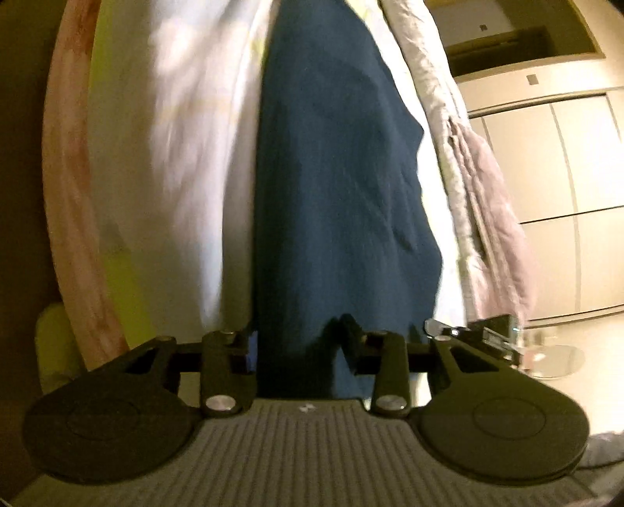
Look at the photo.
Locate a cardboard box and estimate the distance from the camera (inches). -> I can't see the cardboard box here.
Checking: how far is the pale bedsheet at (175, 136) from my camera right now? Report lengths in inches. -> 5.2 in
